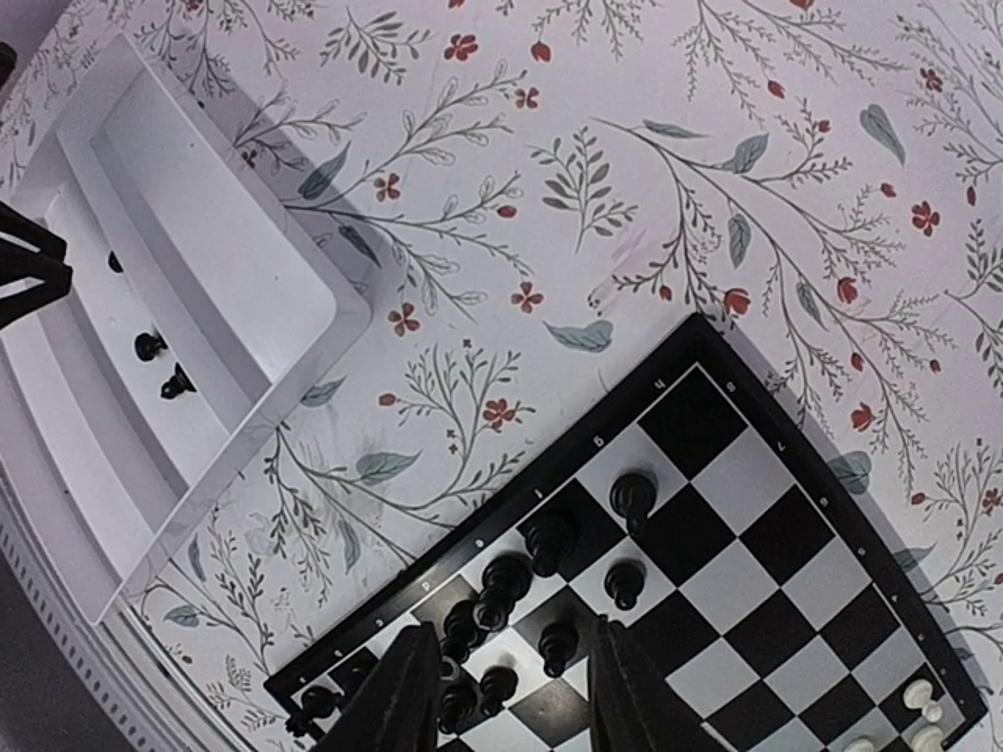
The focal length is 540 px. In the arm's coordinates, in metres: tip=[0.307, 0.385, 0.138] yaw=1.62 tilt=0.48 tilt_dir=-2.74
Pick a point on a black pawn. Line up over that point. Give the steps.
Black pawn: pixel (624, 580)
Spot straight below the gripper: (559, 509)
Gap right in the picture ≈ 0.026 m
Gap up in the picture ≈ -0.027 m
Picture right, in the arm's axes = (cos(yaw), sin(yaw)) = (cos(1.62), sin(1.62)) = (-0.049, 0.999)
Picture up, in the arm's axes = (-sin(yaw), cos(yaw)) = (-0.999, -0.049)
Move = gap right × picture right + gap up × picture up = 0.026 × (-0.049, 0.999) + (-0.027) × (-0.999, -0.049) = (0.026, 0.027) m
Goal = tip + move = (0.307, 0.385) + (0.026, 0.027) = (0.333, 0.412) m
Length of the move = √(0.026² + 0.027²) = 0.037 m
Already lined up (within 0.02 m)? 0.037 ≥ 0.02, so no
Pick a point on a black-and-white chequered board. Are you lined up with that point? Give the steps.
Black-and-white chequered board: pixel (781, 619)
Spot straight below the gripper: (559, 509)
Gap right in the picture ≈ 0.095 m
Gap up in the picture ≈ -0.053 m
Picture right, in the arm's axes = (cos(yaw), sin(yaw)) = (cos(1.62), sin(1.62)) = (-0.049, 0.999)
Picture up, in the arm's axes = (-sin(yaw), cos(yaw)) = (-0.999, -0.049)
Move = gap right × picture right + gap up × picture up = 0.095 × (-0.049, 0.999) + (-0.053) × (-0.999, -0.049) = (0.048, 0.098) m
Goal = tip + move = (0.307, 0.385) + (0.048, 0.098) = (0.355, 0.483) m
Length of the move = √(0.048² + 0.098²) = 0.109 m
Lined up (within 0.02 m)? 0.109 ≥ 0.02, so no
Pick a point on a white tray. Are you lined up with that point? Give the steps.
White tray: pixel (116, 469)
Spot straight below the gripper: (559, 509)
Gap right in the picture ≈ -0.227 m
Gap up in the picture ≈ 0.008 m
Picture right, in the arm's axes = (cos(yaw), sin(yaw)) = (cos(1.62), sin(1.62)) = (-0.049, 0.999)
Picture up, in the arm's axes = (-sin(yaw), cos(yaw)) = (-0.999, -0.049)
Move = gap right × picture right + gap up × picture up = -0.227 × (-0.049, 0.999) + 0.008 × (-0.999, -0.049) = (0.003, -0.227) m
Goal = tip + move = (0.307, 0.385) + (0.003, -0.227) = (0.310, 0.158) m
Length of the move = √(0.003² + (-0.227)²) = 0.227 m
Lined up (within 0.02 m)? 0.227 ≥ 0.02, so no
